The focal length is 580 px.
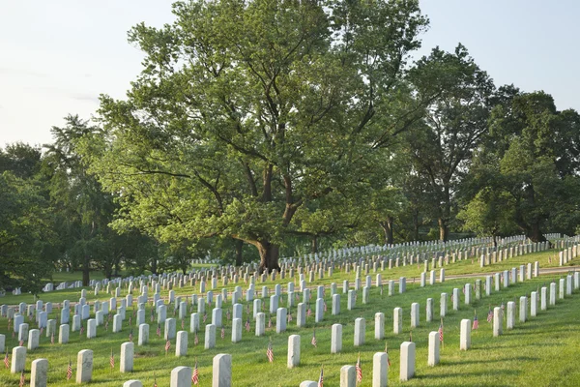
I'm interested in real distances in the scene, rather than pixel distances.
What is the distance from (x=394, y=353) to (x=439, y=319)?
3.66 metres

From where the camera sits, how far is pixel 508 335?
10328mm

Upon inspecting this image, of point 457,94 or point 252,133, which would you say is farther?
point 457,94

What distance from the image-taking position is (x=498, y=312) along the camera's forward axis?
10086mm

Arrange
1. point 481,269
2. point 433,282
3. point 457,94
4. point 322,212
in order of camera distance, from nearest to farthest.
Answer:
point 433,282, point 481,269, point 322,212, point 457,94

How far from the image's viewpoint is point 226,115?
25.9 m

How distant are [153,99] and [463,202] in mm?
21470

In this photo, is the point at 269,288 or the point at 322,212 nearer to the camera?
the point at 269,288

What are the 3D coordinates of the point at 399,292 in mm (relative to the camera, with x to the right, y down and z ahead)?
(3337, 3014, 17625)

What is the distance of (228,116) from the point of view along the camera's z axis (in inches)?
1017

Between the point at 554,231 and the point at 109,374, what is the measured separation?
55.8m

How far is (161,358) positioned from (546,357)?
251 inches

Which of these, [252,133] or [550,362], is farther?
[252,133]

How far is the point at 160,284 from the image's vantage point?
26.8m

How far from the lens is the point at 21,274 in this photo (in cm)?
1742

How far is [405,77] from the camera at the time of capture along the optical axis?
88.9 ft

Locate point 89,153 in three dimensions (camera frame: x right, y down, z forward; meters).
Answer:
(-9.98, -2.00, 28.84)

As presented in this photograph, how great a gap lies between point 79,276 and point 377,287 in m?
37.2

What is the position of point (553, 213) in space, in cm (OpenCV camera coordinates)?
(1618, 122, 3559)

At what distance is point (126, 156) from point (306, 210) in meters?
9.95

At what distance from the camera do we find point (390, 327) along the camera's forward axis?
467 inches

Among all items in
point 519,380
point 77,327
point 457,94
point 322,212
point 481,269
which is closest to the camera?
point 519,380

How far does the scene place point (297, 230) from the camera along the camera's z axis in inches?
1145
